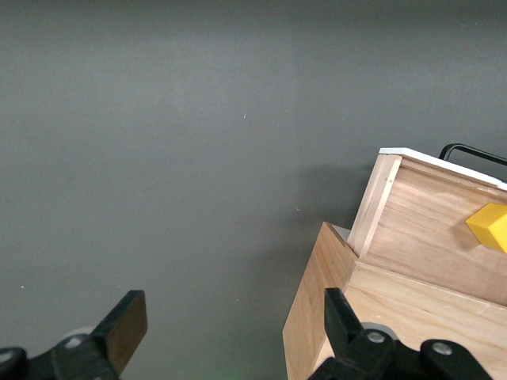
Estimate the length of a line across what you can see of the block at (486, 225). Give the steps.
True size ≈ 6.2 cm
Endpoints: (486, 205), (486, 245)
Size in pixels = 245 - 205 = 40 px
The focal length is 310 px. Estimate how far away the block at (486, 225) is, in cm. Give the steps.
Distance from the camera = focal length · true size / size in pixels = 310 · 6.2 / 40 = 48.0 cm
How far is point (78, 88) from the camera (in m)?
0.568
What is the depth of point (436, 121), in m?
0.570
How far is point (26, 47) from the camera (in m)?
0.556
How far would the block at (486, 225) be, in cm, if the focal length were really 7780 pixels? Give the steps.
Distance from the camera = focal length · true size / size in pixels = 7780 · 6.2 / 40 = 1205.9 cm
